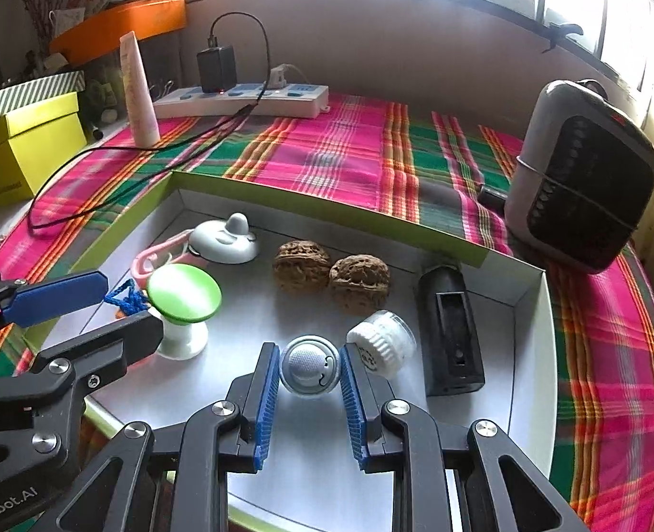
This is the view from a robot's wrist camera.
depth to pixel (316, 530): 3.1 inches.
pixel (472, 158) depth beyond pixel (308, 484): 7.5 inches.
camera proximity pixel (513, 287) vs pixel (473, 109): Pixel (513, 287).
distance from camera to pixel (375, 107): 14.4 inches.
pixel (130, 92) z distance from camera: 8.9 inches.
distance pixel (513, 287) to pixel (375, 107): 12.7 inches.
